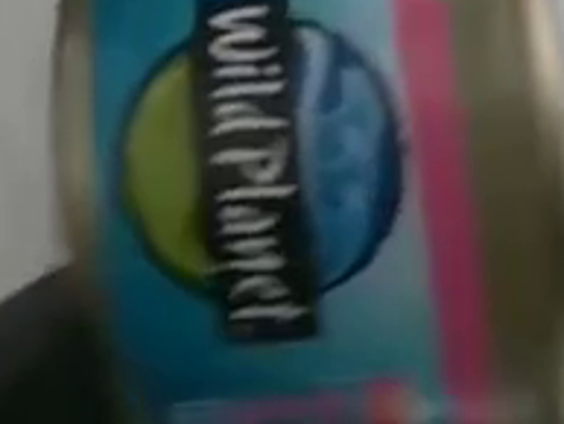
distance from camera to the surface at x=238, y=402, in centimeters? 8.8 cm
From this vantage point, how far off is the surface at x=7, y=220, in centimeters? 16.9 cm
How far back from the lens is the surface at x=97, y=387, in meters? 0.092 m
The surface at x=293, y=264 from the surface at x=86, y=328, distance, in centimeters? 2.1 cm
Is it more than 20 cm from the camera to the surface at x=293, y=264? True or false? False
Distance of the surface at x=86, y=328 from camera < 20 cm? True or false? True
